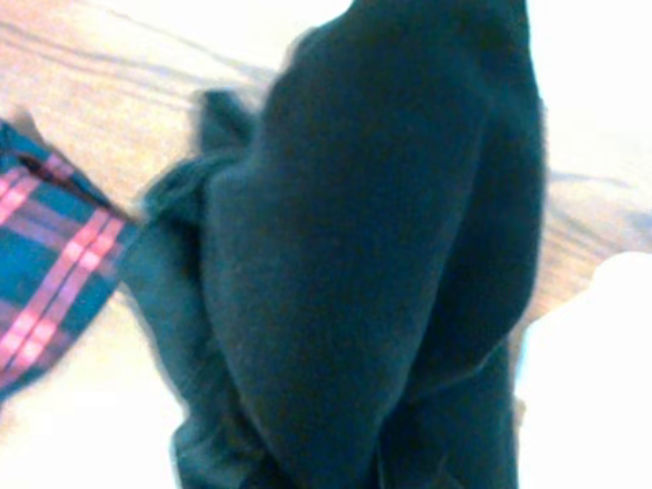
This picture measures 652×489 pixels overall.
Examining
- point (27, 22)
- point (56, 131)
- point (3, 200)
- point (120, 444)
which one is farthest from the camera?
point (27, 22)

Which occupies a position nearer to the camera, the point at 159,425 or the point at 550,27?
the point at 159,425

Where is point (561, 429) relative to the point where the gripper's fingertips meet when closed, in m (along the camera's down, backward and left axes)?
(0.114, -0.248, -0.186)

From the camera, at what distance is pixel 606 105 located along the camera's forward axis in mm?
441

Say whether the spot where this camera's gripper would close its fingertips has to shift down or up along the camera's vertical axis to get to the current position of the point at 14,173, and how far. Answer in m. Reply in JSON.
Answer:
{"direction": "up", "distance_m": 0.095}

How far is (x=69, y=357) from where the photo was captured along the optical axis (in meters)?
0.359

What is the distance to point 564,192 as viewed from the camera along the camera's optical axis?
16.92 inches

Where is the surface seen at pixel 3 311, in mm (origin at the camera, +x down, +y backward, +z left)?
(53, -347, 252)

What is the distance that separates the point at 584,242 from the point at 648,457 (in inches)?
7.33

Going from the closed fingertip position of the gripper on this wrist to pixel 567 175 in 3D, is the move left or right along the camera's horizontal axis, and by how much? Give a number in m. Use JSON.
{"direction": "right", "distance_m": 0.241}

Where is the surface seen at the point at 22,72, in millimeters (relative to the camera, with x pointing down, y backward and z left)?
(-174, -450, 307)

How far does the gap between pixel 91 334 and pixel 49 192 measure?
0.127 m

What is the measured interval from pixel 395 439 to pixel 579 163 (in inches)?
18.21

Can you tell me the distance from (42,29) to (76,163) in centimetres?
17.3

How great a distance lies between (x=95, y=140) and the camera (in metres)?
0.427

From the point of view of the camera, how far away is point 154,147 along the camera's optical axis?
427mm

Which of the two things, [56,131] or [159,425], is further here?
[56,131]

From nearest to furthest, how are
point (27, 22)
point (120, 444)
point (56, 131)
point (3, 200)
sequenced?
1. point (120, 444)
2. point (3, 200)
3. point (56, 131)
4. point (27, 22)

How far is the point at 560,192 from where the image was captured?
42.9 cm

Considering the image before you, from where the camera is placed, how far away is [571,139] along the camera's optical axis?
17.75 inches

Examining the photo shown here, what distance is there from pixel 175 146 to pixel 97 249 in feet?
0.404

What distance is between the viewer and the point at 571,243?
1.351 feet

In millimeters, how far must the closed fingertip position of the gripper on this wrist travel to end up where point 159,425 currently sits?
302

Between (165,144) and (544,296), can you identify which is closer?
(544,296)

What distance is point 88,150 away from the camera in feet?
1.388

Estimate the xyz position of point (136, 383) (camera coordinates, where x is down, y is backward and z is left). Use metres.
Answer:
(0.111, -0.354, 0.151)

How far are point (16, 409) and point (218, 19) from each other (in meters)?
0.417
